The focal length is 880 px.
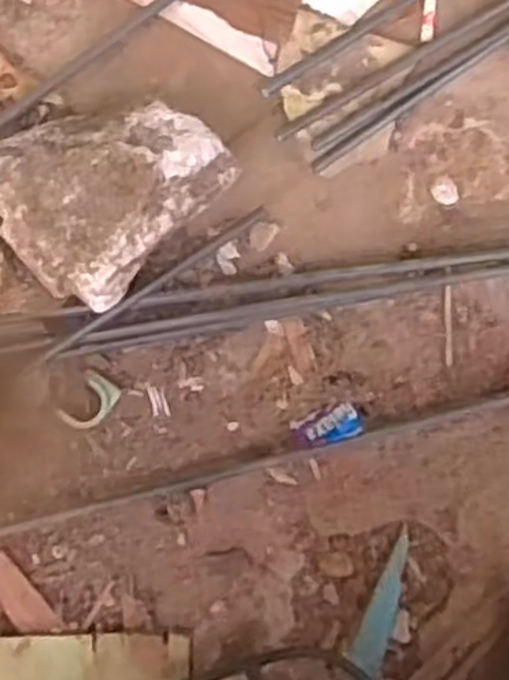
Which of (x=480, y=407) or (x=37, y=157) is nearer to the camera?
(x=37, y=157)

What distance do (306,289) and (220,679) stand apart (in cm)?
23.5

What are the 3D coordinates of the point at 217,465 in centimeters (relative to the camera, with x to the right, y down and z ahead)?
(-2.4, 7.4, 56.4)

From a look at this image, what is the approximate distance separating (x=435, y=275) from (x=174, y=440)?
0.636 feet

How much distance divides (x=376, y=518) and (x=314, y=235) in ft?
0.58

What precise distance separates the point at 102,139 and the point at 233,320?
0.481ft

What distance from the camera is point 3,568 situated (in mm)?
548

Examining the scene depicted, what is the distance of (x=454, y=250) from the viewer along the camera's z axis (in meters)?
0.58

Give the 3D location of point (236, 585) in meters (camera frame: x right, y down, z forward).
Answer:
(-0.012, 0.145, 0.569)

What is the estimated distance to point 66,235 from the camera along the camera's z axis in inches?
18.34

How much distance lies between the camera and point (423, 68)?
571 millimetres

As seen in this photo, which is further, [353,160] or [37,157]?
[353,160]

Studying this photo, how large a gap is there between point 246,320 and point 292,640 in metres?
0.19

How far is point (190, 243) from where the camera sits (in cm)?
55.6

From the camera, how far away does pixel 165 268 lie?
544 millimetres

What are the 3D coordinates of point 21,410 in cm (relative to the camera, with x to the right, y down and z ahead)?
(-14.4, 4.1, 54.6)

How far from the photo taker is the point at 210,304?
0.55 metres

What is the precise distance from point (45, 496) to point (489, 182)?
34.5 cm

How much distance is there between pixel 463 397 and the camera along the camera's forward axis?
0.58m

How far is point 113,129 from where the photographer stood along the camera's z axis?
484 millimetres
